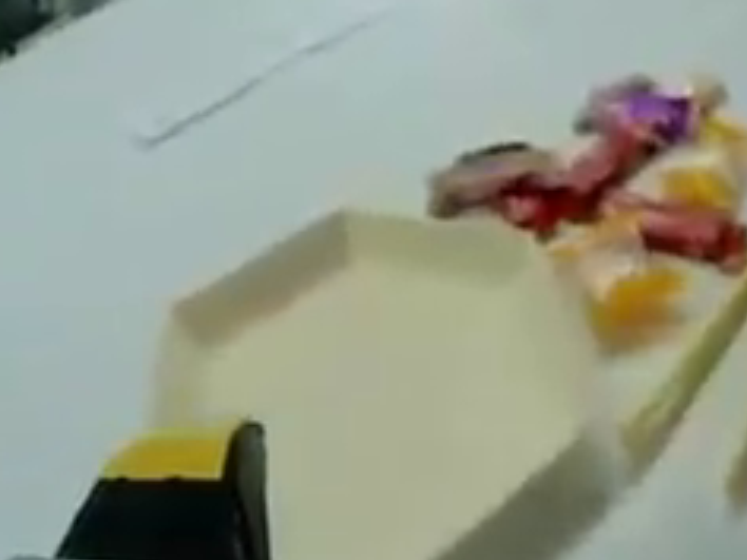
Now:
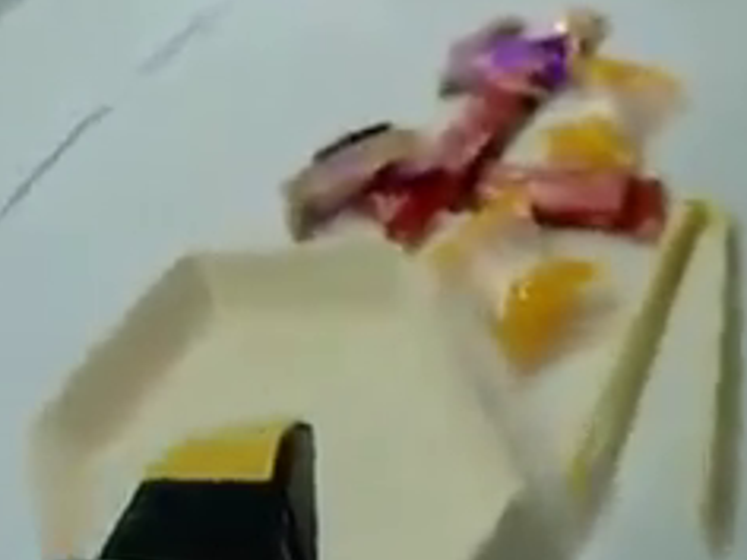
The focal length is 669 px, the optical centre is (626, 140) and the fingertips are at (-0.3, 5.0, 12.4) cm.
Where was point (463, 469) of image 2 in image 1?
[541, 415]
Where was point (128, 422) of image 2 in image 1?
[249, 331]
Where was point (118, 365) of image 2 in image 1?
[254, 284]
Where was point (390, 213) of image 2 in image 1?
[521, 214]
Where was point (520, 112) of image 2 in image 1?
[643, 154]
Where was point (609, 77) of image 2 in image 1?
[722, 137]
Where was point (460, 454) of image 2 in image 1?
[541, 403]
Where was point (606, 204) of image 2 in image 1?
[702, 237]
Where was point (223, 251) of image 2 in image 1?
[371, 213]
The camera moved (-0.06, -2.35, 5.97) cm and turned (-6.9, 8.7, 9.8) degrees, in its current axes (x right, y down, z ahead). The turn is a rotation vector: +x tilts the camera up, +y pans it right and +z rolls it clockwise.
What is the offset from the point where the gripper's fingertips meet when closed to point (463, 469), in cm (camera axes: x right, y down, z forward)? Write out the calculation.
Match in image 1: (541, 415)
Lens distortion: too large to triangulate
Estimated depth ~ 20.5 cm
Right of the camera ~ -5.6 cm
Down from the camera ~ 11.3 cm
From the fingertips = (right, down, depth) - fingertips = (-5.6, 11.3, 20.5) - (-0.3, 5.0, 12.4) = (-5.3, 6.3, 8.1) cm
Would the fingertips close on that exact spot? no
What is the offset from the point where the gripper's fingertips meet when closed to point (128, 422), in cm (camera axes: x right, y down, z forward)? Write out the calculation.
Match in image 1: (249, 331)
Lens distortion: too large to triangulate
Estimated depth ~ 21.4 cm
Right of the camera ~ -22.0 cm
Down from the camera ~ 12.4 cm
From the fingertips = (right, down, depth) - fingertips = (-22.0, 12.4, 21.4) - (-0.3, 5.0, 12.4) = (-21.7, 7.4, 9.0) cm
Would the fingertips close on that exact spot? no
